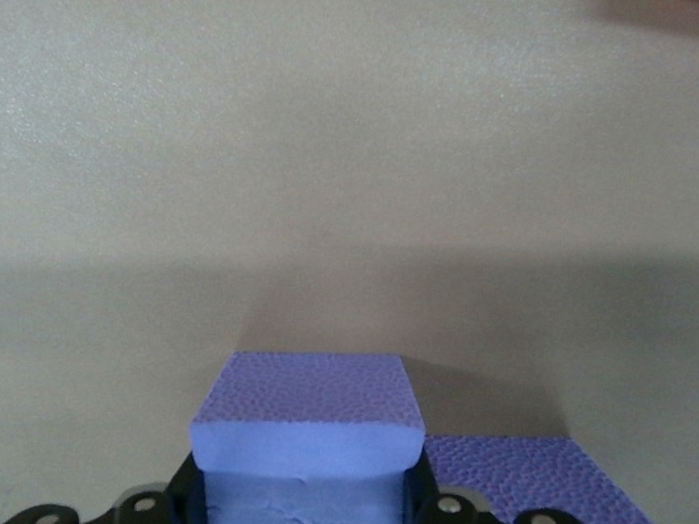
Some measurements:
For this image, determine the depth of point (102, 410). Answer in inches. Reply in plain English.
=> Close to 7.2 in.
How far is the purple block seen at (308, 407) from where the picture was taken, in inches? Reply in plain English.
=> 5.2 in.
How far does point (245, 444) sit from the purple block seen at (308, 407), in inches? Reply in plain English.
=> About 0.7 in apart.
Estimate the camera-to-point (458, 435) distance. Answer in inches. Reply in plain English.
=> It's about 7.4 in away.
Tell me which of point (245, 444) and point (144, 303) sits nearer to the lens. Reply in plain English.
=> Point (245, 444), by the look of it.
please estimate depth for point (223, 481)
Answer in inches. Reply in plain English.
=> 4.9 in from the camera.
